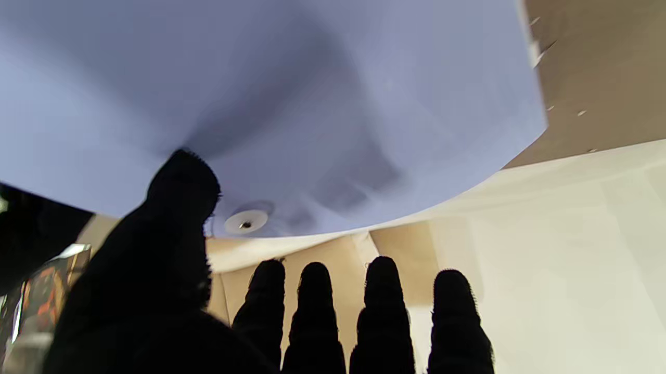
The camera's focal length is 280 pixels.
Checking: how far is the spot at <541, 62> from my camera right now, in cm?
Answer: 17.9 cm
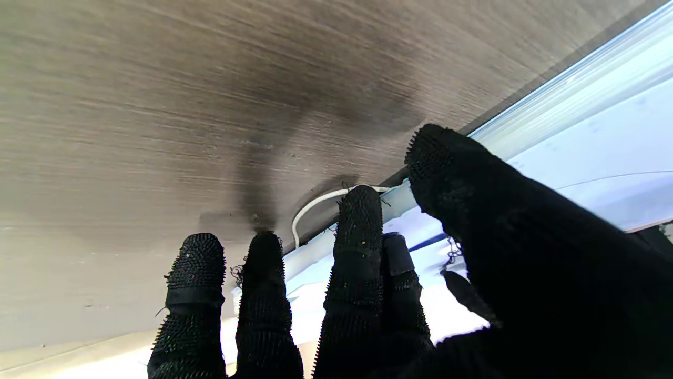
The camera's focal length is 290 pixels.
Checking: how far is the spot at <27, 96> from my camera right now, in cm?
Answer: 6.0 cm
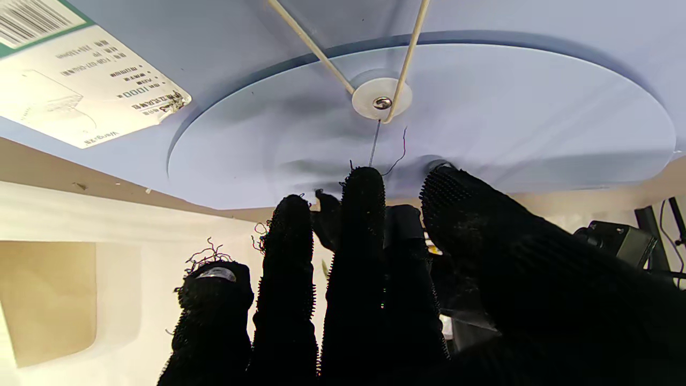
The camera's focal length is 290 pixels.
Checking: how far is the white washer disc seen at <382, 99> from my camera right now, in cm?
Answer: 12.7 cm
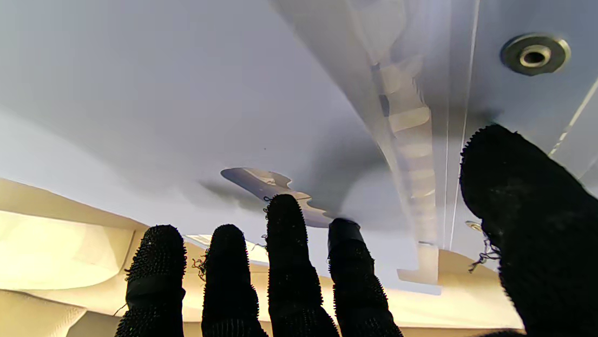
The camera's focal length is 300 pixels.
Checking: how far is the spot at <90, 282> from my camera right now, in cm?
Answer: 48.7 cm
